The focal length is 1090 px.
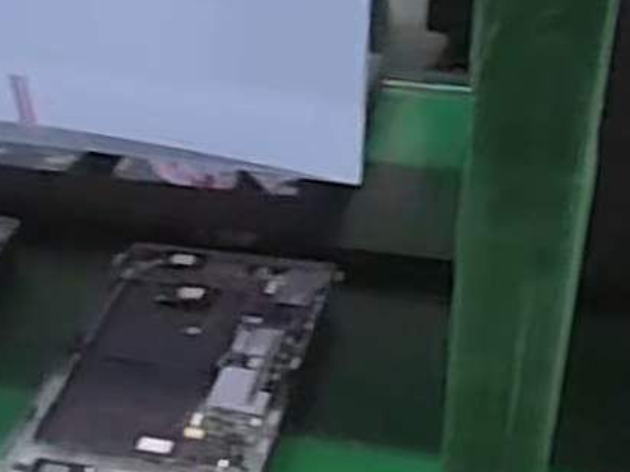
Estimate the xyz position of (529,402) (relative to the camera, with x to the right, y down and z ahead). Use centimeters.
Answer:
(8.6, 6.7, 43.8)

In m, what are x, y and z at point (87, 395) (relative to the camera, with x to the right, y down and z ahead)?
(-0.153, 0.108, 0.727)

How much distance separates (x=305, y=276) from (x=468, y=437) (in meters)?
0.39

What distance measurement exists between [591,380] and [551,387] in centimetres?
46.0

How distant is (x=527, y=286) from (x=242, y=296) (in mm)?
424

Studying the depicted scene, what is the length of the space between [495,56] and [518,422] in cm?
15.9

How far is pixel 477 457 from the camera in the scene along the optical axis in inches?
17.85

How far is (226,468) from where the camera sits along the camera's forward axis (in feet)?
2.18

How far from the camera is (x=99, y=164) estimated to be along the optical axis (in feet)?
3.33

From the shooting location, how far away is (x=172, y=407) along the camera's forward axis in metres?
0.72

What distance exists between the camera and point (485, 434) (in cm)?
44.6

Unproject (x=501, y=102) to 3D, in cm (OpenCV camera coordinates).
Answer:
(6.1, -4.3, 36.6)

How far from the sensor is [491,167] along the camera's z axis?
0.38 metres

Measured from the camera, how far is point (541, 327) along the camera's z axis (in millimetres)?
417

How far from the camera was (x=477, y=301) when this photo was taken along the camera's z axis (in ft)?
1.36

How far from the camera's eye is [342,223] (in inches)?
39.75
